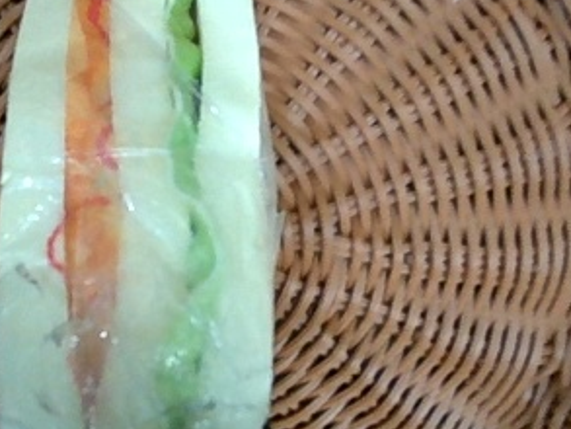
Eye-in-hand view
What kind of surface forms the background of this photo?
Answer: The background is a brown wicker surface, which appears to be a basket.
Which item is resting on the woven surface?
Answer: A sandwich in clear plastic wrapping is resting on the woven surface.
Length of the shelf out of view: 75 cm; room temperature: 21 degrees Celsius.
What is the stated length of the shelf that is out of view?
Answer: The stated length of the shelf is 75 cm.
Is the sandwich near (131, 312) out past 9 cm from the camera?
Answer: yes
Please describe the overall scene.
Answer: A sandwich made with pale bread and wrapped in clear plastic occupies the left side of the view. It has one orange layer and one green layer of filling. Brown wicker with strands radiating outward fills the right side.
